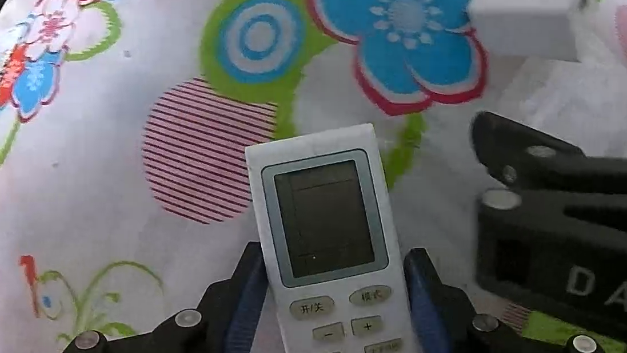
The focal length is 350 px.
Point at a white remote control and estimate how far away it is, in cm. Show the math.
Position in the image: (339, 277)
Opposite edges: (276, 306), (405, 279)
Span in pixels = √((405 - 276)² + (306 - 279)²) = 132 px
True span ≈ 4.2 cm
Depth = focal length · true span / span in pixels = 350 · 4.2 / 132 = 11.1 cm
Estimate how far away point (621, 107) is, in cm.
14.2
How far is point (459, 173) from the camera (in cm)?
13.6
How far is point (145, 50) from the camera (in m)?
0.137
